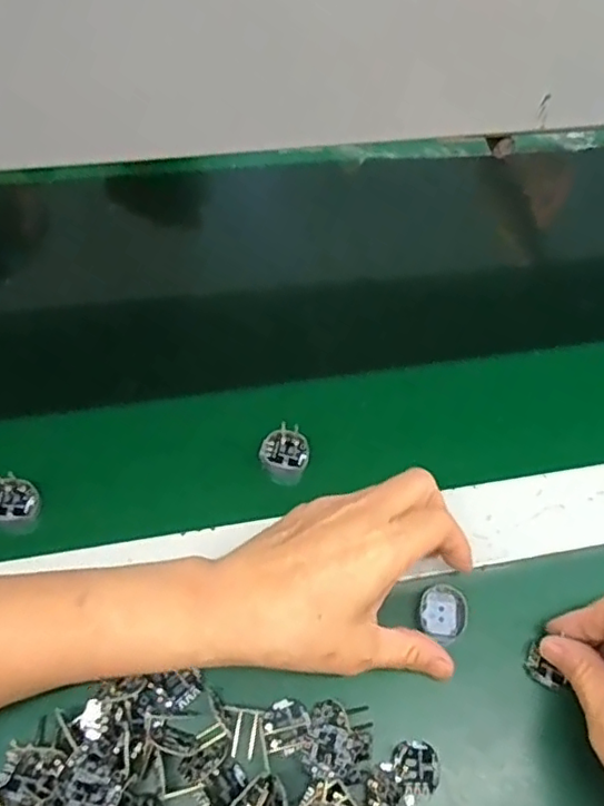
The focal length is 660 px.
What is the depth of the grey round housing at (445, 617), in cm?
35.5
